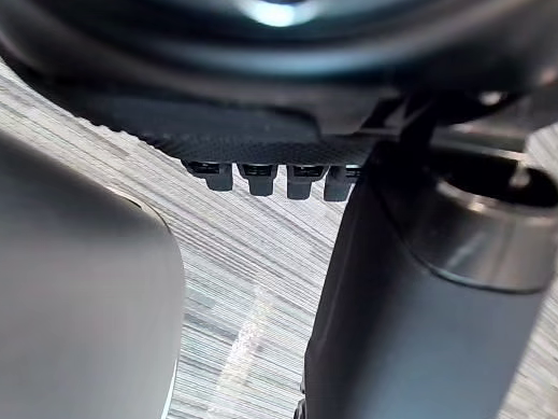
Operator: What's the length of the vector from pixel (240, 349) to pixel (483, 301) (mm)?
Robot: 622 millimeters
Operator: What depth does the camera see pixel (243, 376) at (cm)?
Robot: 59.4 centimeters
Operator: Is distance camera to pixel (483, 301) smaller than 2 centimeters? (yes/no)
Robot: no
